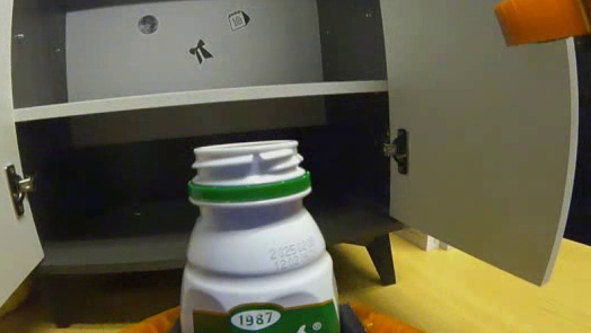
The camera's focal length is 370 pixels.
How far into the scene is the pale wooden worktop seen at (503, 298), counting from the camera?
0.446 metres.
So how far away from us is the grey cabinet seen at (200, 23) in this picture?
Roughly 0.622 metres from the viewpoint.
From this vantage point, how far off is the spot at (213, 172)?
It's about 0.099 metres away.
